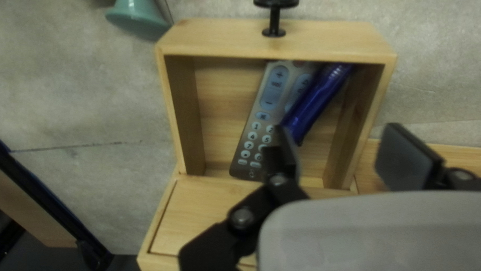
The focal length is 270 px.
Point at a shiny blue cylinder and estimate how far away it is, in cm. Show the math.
Pixel: (321, 100)
Opposite edges: (306, 91), (326, 105)
Apparent size = √((326 - 306)² + (105 - 91)²) = 24 px
True size ≈ 1.9 cm
Depth = focal length × true size / apparent size = 270 × 1.9 / 24 = 21.4 cm
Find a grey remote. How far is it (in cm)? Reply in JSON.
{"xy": [258, 126], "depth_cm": 24.9}
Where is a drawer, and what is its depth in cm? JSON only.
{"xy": [276, 43], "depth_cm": 18.0}
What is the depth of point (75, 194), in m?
0.471
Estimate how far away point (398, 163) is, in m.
0.140
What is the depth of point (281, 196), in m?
0.102
